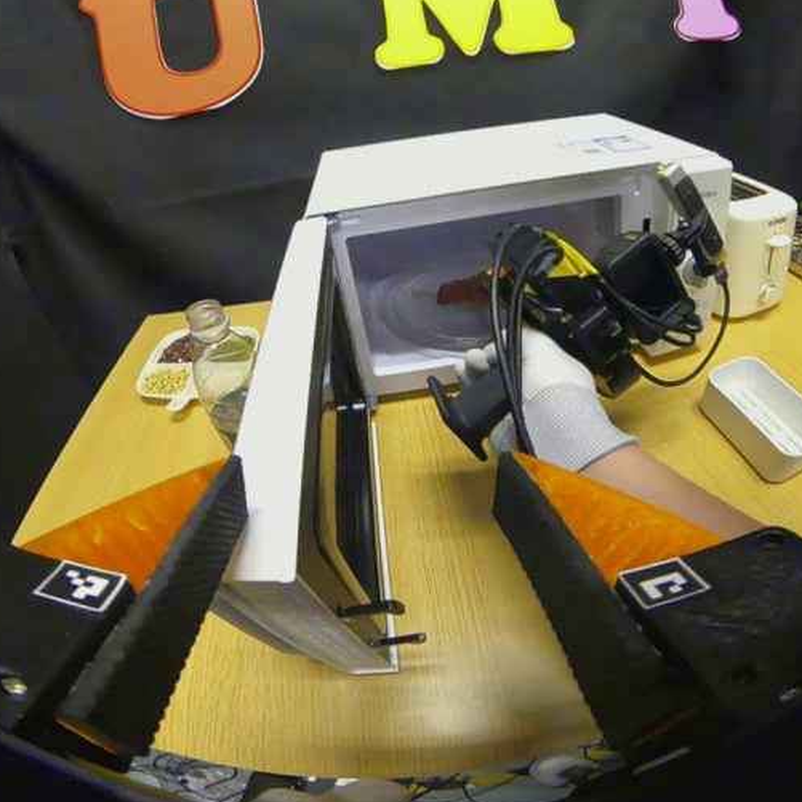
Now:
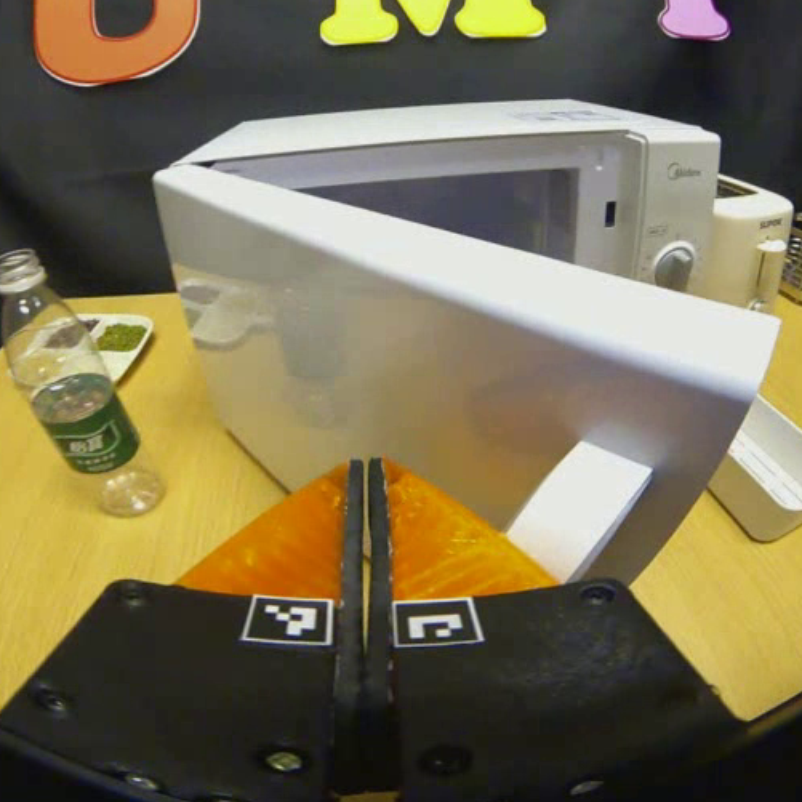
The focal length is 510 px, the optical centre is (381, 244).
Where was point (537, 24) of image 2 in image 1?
[566, 38]
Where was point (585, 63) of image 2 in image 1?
[611, 68]
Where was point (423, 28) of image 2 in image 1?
[466, 48]
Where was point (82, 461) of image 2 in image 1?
hidden
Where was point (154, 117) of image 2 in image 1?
[229, 143]
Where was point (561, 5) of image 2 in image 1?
[586, 18]
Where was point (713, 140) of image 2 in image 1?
[726, 165]
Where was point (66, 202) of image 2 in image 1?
[153, 225]
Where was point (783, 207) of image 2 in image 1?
[789, 206]
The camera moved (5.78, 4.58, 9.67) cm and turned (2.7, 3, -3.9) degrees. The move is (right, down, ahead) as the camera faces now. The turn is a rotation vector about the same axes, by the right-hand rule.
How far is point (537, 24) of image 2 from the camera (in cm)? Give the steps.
Match in image 1: (566, 38)
Lens distortion: too large to triangulate
Depth by eye ≈ 69.4 cm
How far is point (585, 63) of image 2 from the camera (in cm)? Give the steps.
Match in image 1: (611, 68)
Lens distortion: too large to triangulate
Depth by eye ≈ 71.0 cm
